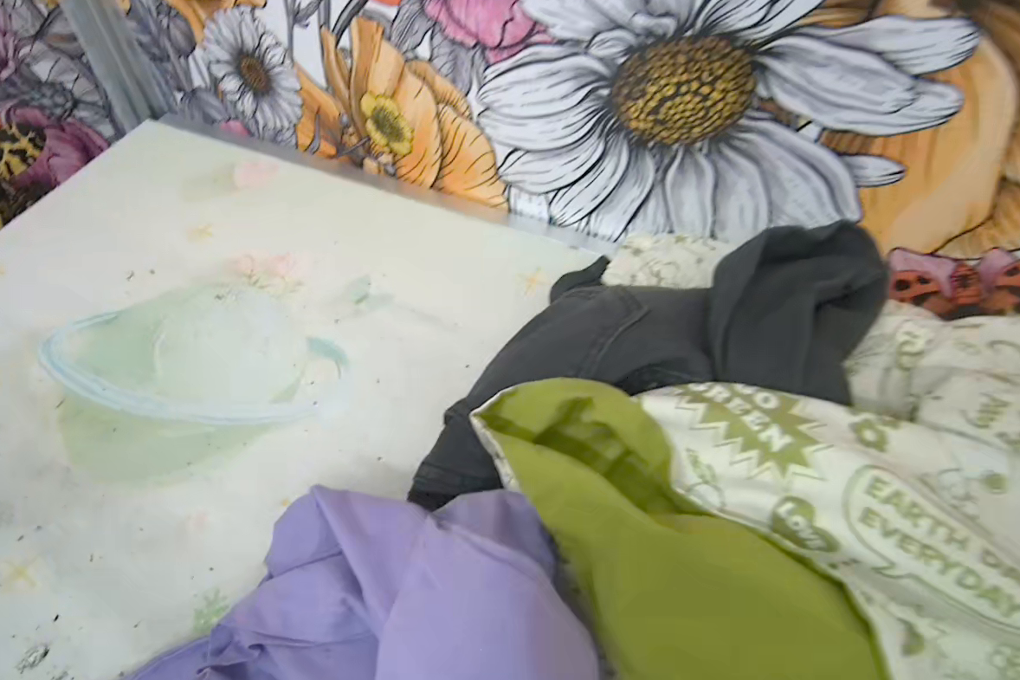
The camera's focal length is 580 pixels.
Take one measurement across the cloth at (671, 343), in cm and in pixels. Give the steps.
Real span ≈ 26.6 cm
Edge pixels: (464, 397), (885, 288)
Span in pixels = √((885 − 464)² + (397 − 288)²) = 435 px
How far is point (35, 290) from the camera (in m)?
0.541
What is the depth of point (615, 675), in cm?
24.6
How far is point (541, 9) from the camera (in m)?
0.441
